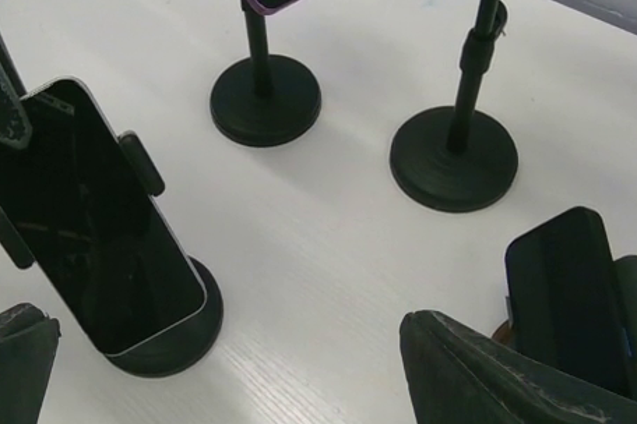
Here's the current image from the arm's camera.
Input: Should someone who says the dark phone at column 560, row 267 appears right of the gripper in the wrist camera view be corrected?
Output: No
Input: Someone directly behind the camera, looking where it looks, wants to face the dark phone. Should they turn left or right?
Output: Right
Input: The black base plate at column 453, row 183 would end up on which side, right or left, if the picture were turned through 360°?
Output: Right
